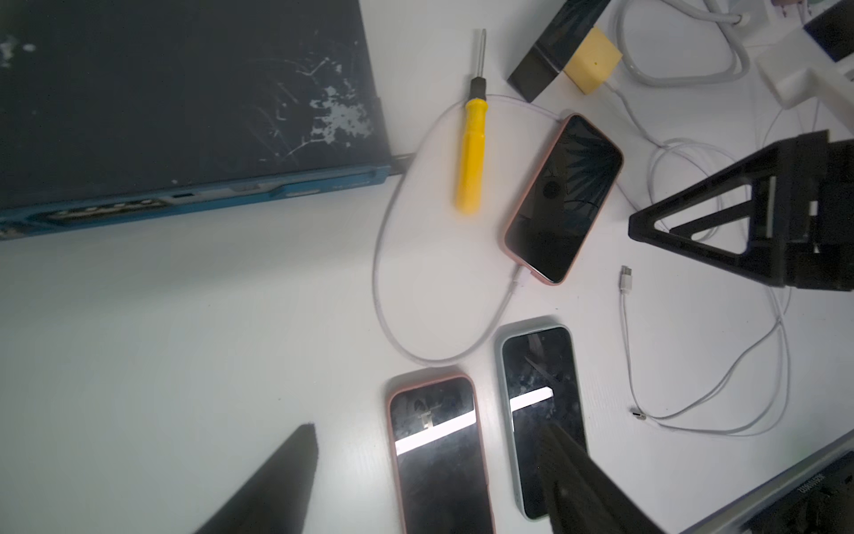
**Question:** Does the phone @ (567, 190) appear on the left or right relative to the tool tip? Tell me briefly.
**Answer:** Right for the phone @ (567, 190).

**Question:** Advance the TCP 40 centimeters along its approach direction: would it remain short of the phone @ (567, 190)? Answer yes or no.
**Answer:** no

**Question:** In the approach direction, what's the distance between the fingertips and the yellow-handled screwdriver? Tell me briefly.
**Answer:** 22.6 centimeters from the fingertips.

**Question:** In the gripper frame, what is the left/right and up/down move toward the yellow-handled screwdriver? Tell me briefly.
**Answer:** Move 4.4 centimeters right and 8.5 centimeters up.

